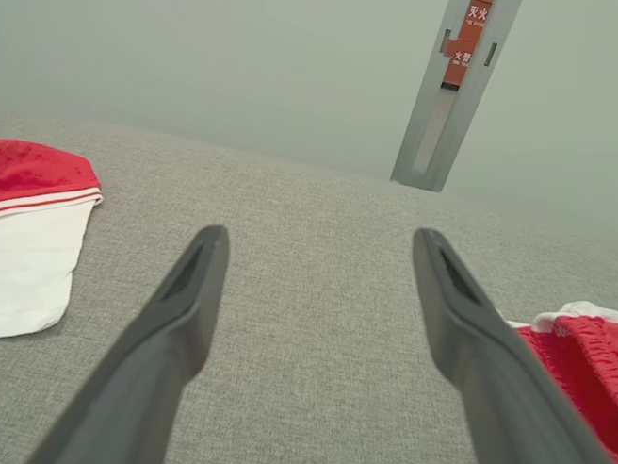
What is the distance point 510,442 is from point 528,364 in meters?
0.013

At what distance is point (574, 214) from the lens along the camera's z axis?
2.752 feet

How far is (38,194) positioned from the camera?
0.315 metres

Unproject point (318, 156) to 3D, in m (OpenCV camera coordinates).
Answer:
(0.017, -0.132, 0.789)

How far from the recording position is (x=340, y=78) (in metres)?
0.721

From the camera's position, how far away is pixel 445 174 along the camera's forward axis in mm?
804

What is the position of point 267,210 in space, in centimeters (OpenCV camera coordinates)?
(-3.4, -1.8, 37.3)

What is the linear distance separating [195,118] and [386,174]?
34.1 centimetres

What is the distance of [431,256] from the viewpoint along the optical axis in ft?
0.311

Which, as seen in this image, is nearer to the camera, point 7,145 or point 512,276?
point 7,145

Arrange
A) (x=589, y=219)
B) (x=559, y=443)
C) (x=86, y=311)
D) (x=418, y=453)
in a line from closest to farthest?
(x=559, y=443)
(x=418, y=453)
(x=86, y=311)
(x=589, y=219)

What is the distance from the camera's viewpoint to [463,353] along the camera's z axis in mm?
79

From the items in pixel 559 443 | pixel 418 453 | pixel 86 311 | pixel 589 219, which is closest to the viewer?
pixel 559 443

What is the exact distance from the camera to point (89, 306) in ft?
0.830

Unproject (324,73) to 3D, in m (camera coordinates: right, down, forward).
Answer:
(0.025, -0.251, 0.716)

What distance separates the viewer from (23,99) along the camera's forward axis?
0.740 metres

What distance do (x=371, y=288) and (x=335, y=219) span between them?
0.283ft

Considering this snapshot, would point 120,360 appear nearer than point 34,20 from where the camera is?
Yes

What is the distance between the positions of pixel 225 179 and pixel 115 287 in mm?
165

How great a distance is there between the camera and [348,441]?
0.731 ft

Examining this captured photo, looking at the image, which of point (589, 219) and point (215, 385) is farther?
point (589, 219)

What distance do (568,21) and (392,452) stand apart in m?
0.700

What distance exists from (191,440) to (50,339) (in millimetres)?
91
